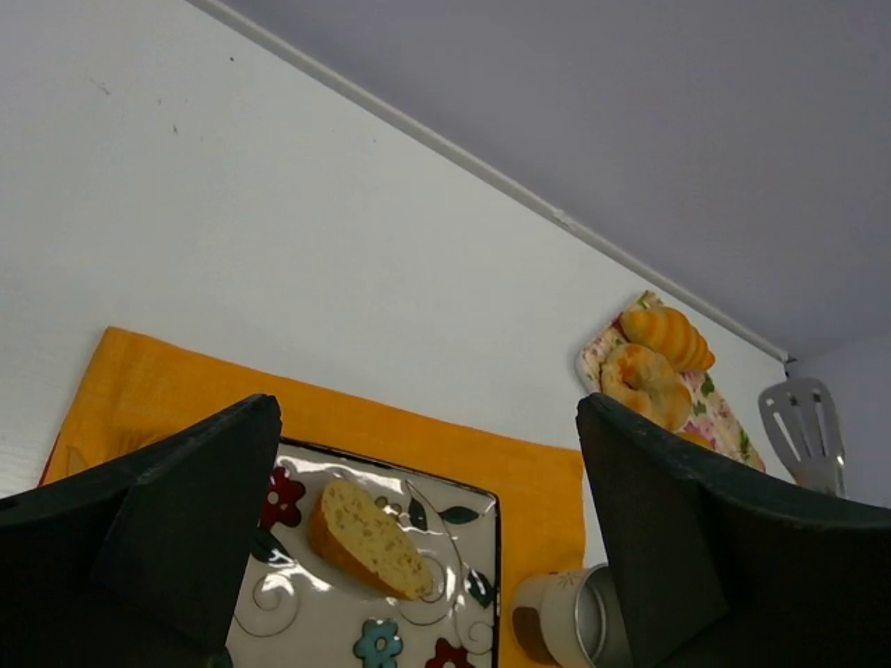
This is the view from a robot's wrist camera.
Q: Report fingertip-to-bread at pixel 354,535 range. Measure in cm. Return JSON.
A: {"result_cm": 23.0}
